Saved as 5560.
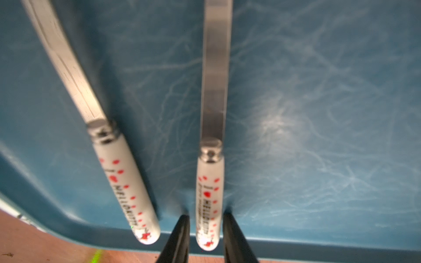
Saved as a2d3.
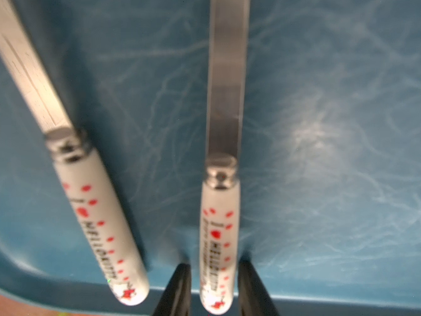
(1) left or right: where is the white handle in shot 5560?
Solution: left
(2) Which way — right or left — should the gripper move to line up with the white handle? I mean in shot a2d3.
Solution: left
